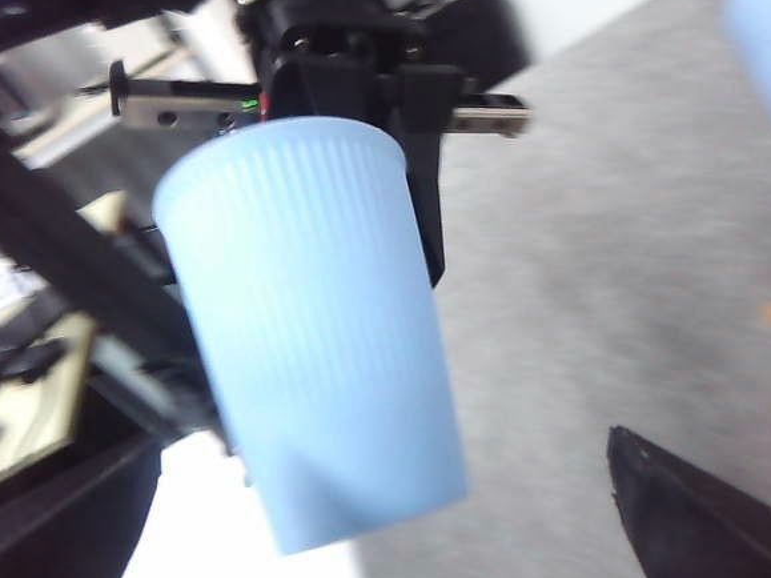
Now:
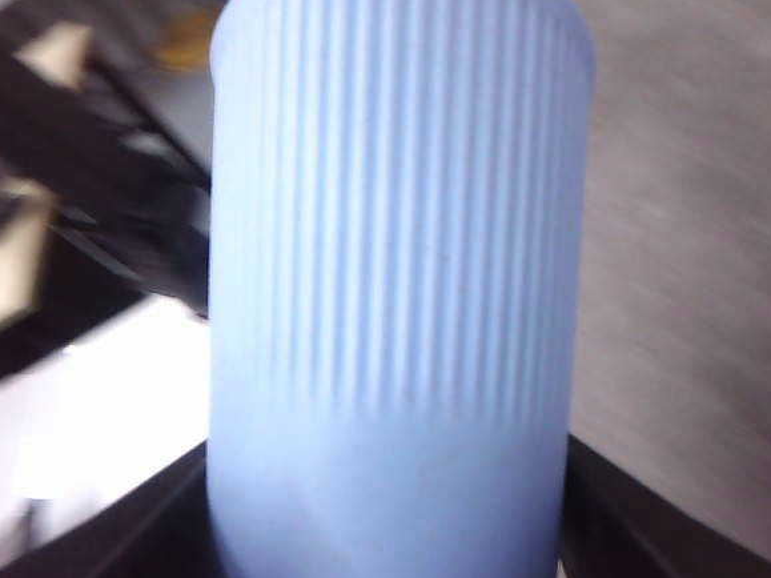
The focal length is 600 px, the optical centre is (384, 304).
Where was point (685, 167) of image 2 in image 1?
[664, 330]
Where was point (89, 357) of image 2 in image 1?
hidden
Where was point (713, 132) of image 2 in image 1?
[686, 302]
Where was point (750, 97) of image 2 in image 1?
[716, 274]
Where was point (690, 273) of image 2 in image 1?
[673, 422]
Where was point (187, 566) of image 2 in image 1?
on the gripper
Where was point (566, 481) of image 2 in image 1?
on the gripper
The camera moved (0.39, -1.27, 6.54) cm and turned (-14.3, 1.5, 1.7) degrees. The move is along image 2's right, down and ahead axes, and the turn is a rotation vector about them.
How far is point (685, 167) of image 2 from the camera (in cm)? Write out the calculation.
In image 1: (664, 330)
Lens distortion: small
Without the rotation = (664, 330) rotated by (14.3, -1.5, -1.7) degrees = (649, 171)
Shift in x = 649 - 685 = -36 px
Pixels from centre = 649 - 384 = 265 px
Depth = (focal length · move right - pixels from centre · move ahead) / shift = (600 · 0.39 - 265 · 6.54) / (-36) = (234 - 1733.1) / (-36) = -1499.1 / (-36) = 41.6 cm
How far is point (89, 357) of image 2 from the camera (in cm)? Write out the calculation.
In image 1: hidden, so can't triangulate
Depth by eye ≈ 59.6 cm
